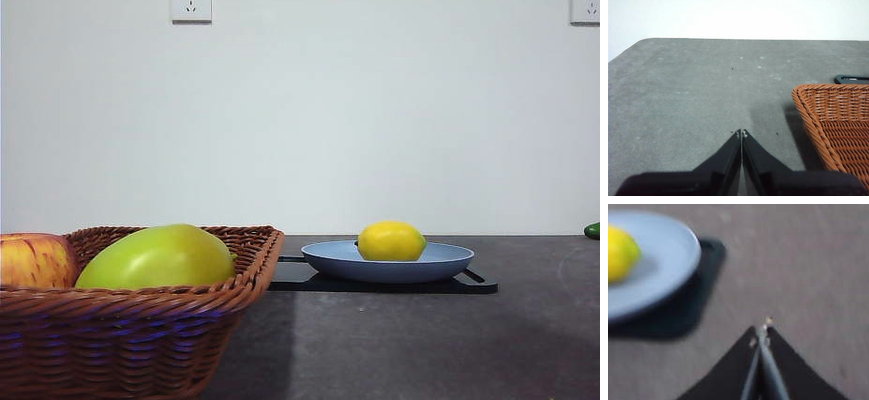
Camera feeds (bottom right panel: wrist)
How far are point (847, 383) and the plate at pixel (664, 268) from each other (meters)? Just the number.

0.210

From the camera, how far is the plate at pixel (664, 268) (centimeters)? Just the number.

42.1

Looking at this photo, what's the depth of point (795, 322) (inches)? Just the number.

14.6

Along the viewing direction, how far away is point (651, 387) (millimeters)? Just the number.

322

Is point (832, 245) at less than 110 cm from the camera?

yep

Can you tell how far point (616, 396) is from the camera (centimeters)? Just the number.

31.6

